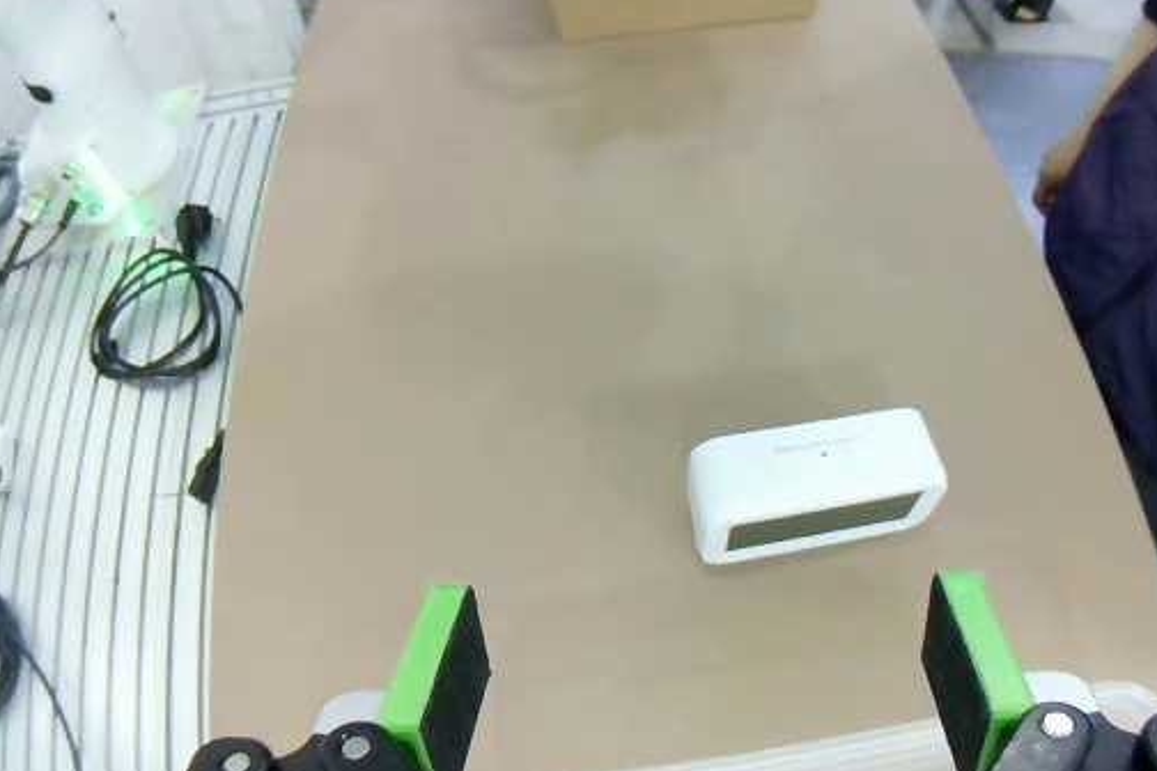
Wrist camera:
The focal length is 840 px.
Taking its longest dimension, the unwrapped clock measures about 0.137 m.
